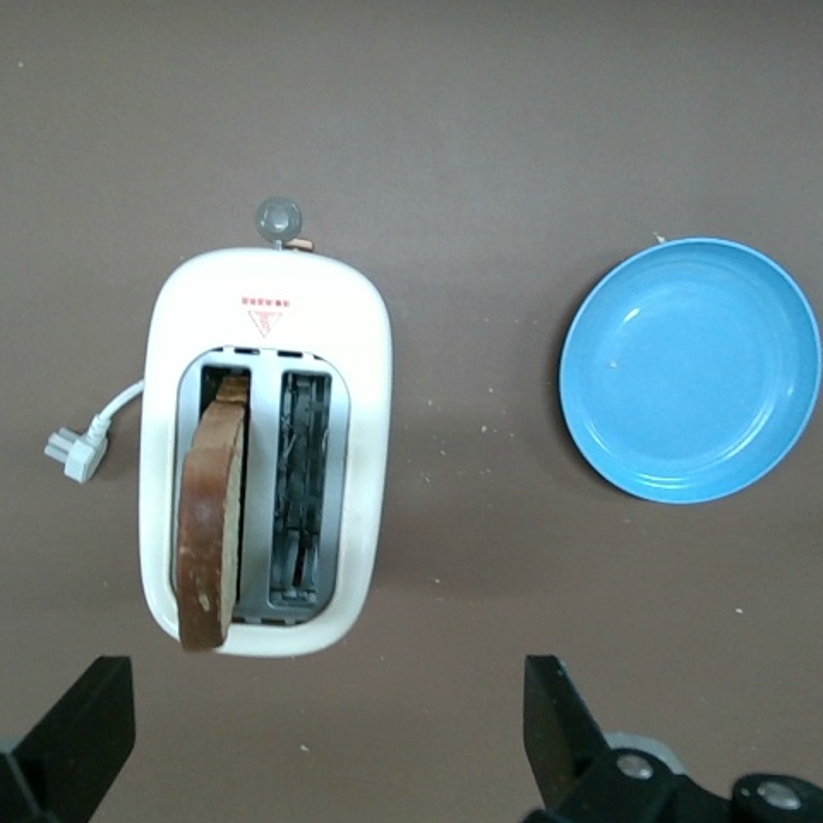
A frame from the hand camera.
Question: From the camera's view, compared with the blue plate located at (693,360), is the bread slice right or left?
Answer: left

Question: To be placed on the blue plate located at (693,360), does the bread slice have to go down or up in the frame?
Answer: up

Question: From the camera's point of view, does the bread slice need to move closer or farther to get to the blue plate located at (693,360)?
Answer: farther

